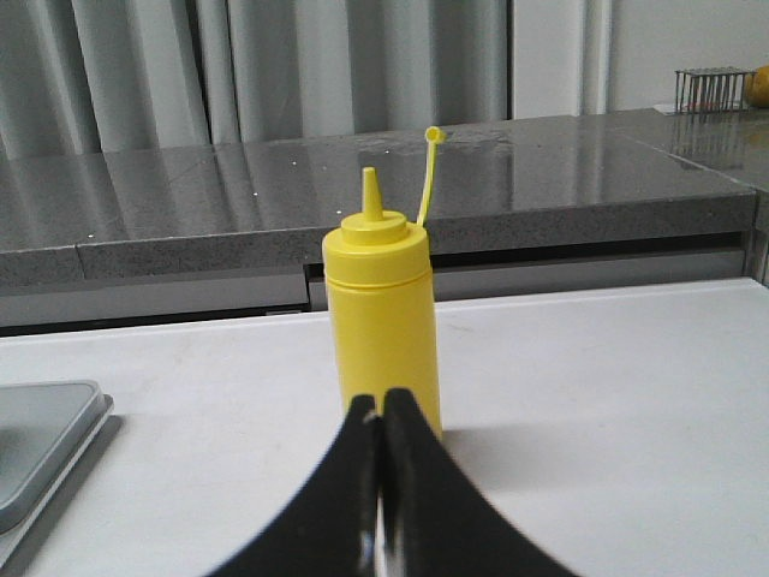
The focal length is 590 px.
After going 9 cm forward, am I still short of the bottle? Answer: yes
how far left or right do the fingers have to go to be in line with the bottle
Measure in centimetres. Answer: 0.6 cm to the left
